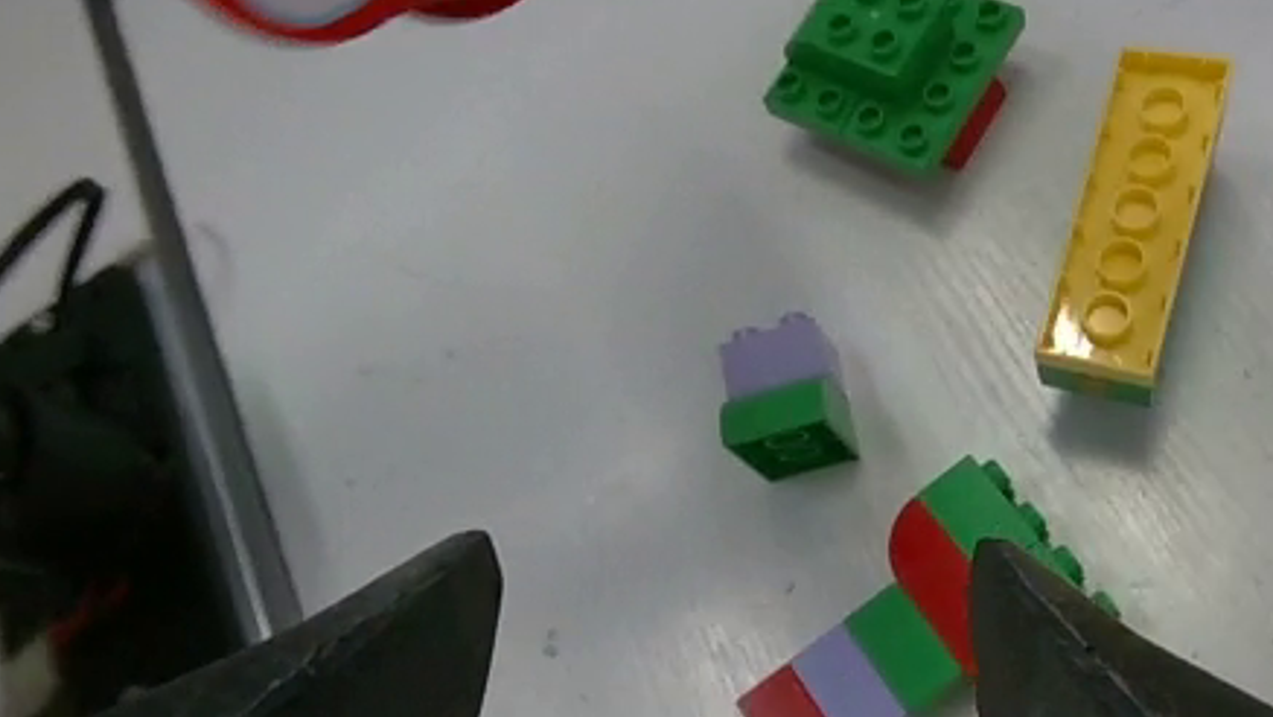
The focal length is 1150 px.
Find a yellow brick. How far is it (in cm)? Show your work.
Pixel: (1117, 281)
Edges: (1078, 205), (1188, 234)
Span in the image = sqrt((1188 - 1078)^2 + (234 - 205)^2) = 114 px
Physical span ≈ 3.1 cm
Distance = focal length * physical span / span in the image = 1150 * 3.1 / 114 = 31.3 cm
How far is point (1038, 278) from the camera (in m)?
0.366
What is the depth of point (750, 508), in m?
0.373
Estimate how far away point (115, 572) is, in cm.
42.3
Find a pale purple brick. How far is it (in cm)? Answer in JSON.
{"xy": [840, 674], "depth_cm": 31.8}
